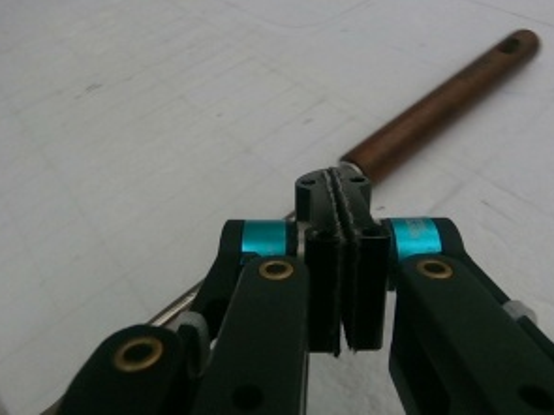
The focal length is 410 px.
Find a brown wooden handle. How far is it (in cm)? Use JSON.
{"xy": [387, 147], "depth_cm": 16.0}
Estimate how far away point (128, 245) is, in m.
0.150
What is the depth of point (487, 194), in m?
0.148
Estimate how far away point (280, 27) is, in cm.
24.7
